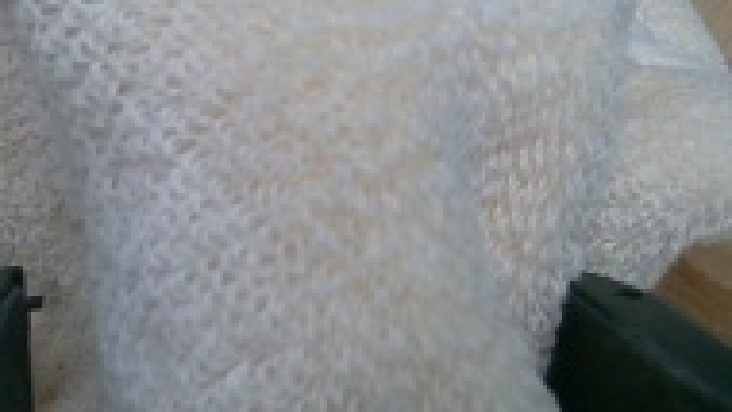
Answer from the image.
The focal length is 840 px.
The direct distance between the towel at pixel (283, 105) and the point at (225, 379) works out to 3 cm.
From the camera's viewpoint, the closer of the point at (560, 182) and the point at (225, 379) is the point at (225, 379).
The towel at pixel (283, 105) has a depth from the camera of 8 cm.
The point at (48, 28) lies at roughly 8 cm from the camera.
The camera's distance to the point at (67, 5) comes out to 8 cm.
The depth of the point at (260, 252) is 8 cm.
